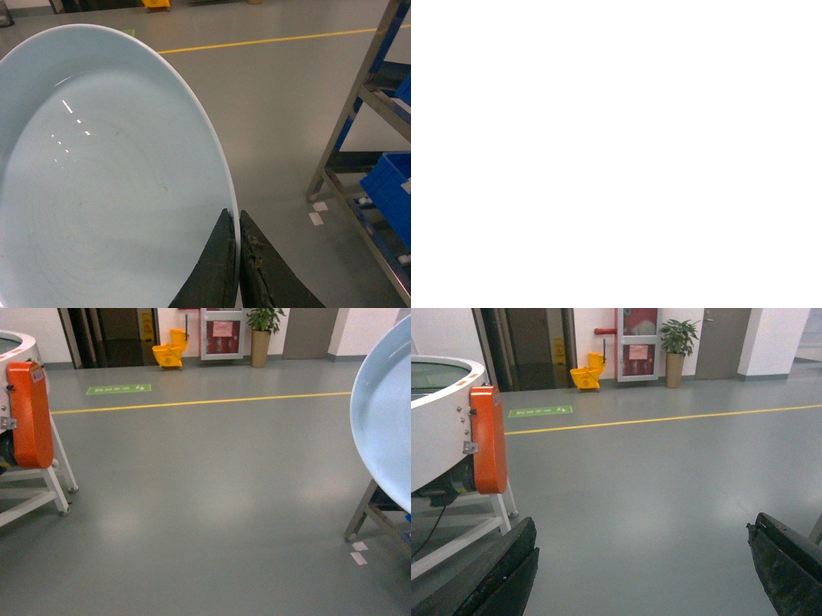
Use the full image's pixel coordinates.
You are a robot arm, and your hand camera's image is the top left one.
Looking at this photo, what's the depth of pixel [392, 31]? 74.2 cm
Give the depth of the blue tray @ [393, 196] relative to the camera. 93.9 cm
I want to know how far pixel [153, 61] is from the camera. 10.0 cm
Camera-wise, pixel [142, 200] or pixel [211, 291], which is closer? pixel [211, 291]
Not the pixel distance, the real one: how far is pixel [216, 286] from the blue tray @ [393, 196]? 110.8 cm
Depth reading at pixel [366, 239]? 93.8 cm
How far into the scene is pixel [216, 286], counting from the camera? 6.3 cm
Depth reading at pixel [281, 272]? 6.8 cm
